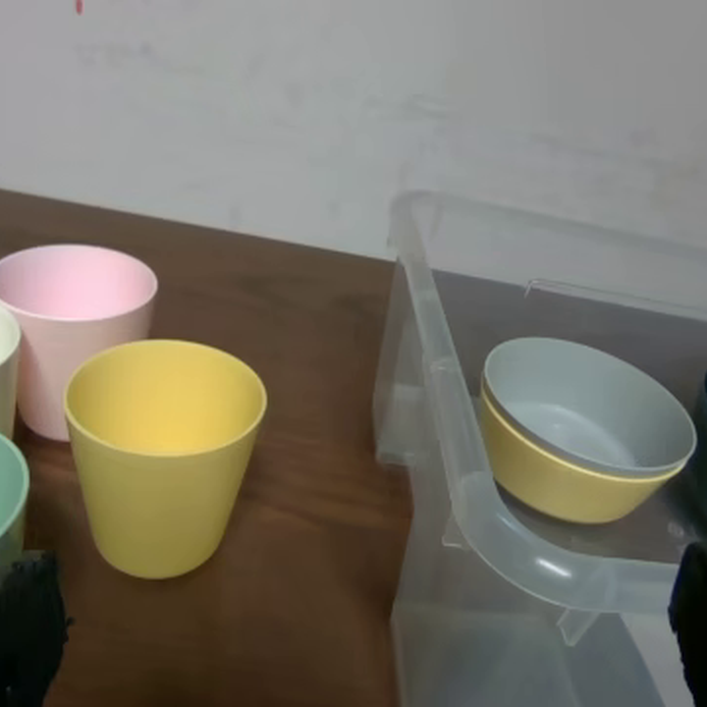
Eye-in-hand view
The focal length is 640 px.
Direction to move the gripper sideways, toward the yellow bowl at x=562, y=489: right.
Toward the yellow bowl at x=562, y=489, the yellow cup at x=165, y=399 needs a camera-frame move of 19.2 cm to the right, 4.9 cm down and 3.4 cm forward.
